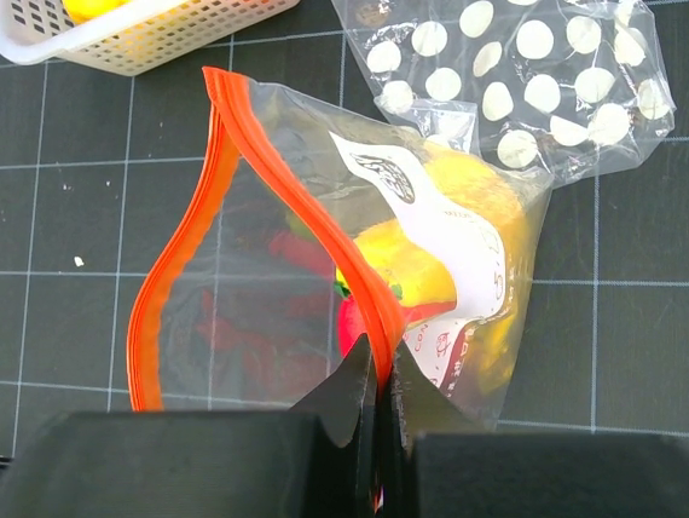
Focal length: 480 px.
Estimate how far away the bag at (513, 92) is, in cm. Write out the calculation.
Physical span ≈ 22.5 cm
Endpoints: (374, 92), (669, 92)
Apparent span = 669 - 374 = 295 px
Depth = focal length * physical span / apparent span = 480 * 22.5 / 295 = 36.6 cm
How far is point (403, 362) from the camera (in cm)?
11.9
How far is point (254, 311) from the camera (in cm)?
40.0
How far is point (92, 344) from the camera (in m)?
0.444
